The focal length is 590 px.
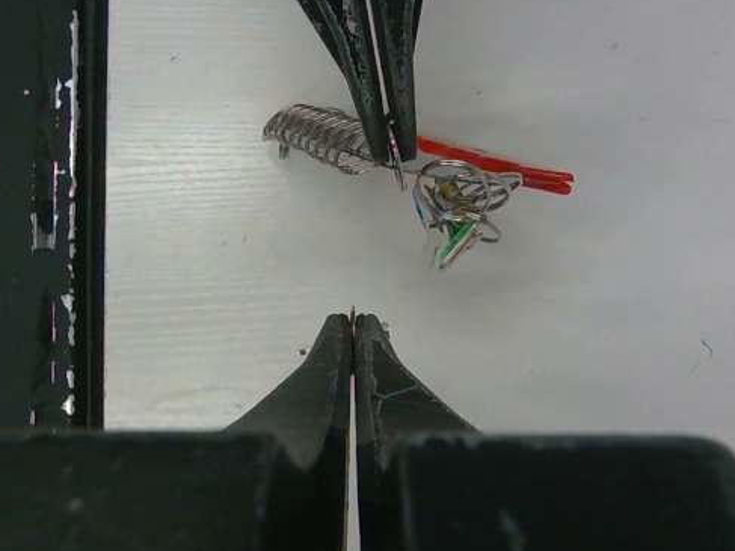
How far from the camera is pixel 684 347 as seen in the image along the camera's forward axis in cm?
30.6

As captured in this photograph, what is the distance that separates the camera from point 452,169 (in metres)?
0.176

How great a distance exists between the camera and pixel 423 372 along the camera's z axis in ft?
0.967

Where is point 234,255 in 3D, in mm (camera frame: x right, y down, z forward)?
(-66, -10, 291)

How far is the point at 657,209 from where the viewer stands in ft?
1.016

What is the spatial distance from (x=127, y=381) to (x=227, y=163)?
117 mm

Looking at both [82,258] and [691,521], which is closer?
[691,521]

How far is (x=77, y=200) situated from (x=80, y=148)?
0.026 m

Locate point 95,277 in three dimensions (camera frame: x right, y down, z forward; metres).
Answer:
(-0.133, 0.001, 0.286)

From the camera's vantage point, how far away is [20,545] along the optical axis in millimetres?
31

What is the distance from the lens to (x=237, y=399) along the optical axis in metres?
0.287

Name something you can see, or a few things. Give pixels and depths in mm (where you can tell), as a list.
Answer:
- silver coiled chain [319,138]
- red strap [501,165]
- green-headed key [456,242]: 195 mm

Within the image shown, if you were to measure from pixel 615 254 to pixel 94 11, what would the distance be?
296 millimetres

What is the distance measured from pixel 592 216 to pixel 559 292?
0.044 m

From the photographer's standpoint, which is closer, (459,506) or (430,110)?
(459,506)

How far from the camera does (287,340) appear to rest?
291mm

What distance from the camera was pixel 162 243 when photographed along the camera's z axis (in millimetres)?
289

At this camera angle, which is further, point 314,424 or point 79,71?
point 79,71
